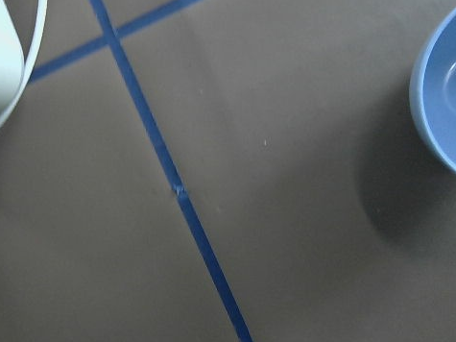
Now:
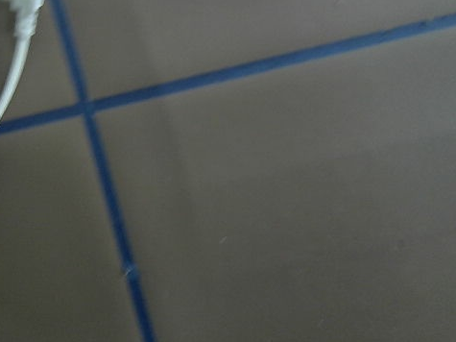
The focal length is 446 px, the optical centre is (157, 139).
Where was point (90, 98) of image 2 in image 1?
[114, 26]
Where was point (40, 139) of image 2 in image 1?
[73, 76]
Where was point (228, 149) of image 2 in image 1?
[259, 51]
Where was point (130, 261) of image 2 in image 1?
[178, 182]
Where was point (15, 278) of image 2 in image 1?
[71, 215]
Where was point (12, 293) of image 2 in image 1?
[70, 231]
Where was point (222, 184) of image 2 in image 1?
[258, 88]
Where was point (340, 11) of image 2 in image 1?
out of view
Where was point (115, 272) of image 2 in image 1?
[166, 194]
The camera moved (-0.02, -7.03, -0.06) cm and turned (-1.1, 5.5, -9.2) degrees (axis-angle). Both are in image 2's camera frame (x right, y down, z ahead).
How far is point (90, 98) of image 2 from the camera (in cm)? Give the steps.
In image 1: (114, 26)
Lens distortion: small
With the camera's turn undone = (114, 26) rotated by (1.1, -5.5, 9.2) degrees = (90, 6)
Parallax in y = 6 - 98 = -92 px
Pixels from centre = 6 - 139 = -133 px
Depth = (focal length * move down - pixels from centre * move ahead) / parallax = (446 * (-7.03) - (-133) * (-0.06)) / (-92) = (-3135.38 - 7.98) / (-92) = -3143.36 / (-92) = 34.2 cm
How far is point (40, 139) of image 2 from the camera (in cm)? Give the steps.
In image 1: (73, 76)
Lens distortion: small
With the camera's turn undone = (73, 76) rotated by (1.1, -5.5, 9.2) degrees = (40, 49)
Parallax in y = 49 - 139 = -90 px
Pixels from centre = 49 - 139 = -90 px
Depth = (focal length * move down - pixels from centre * move ahead) / parallax = (446 * (-7.03) - (-90) * (-0.06)) / (-90) = (-3135.38 - 5.4) / (-90) = -3140.78 / (-90) = 34.9 cm
